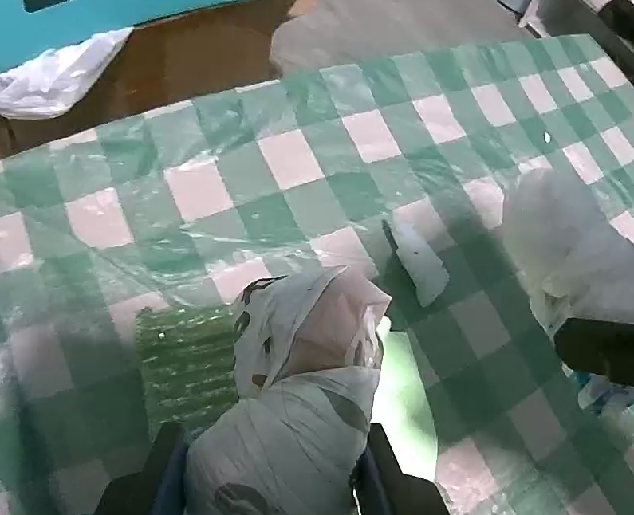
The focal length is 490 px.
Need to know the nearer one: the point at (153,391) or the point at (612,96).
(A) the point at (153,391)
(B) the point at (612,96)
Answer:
A
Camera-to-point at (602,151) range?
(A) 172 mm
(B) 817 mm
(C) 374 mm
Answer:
C
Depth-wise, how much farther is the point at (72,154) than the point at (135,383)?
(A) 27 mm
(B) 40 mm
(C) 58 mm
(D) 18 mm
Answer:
B
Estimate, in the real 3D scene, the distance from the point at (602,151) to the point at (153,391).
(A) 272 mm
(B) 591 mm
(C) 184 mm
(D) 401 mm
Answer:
D
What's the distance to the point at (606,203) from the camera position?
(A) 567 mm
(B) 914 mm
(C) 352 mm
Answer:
C
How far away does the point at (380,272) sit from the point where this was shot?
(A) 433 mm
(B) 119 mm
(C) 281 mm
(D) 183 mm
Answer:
C
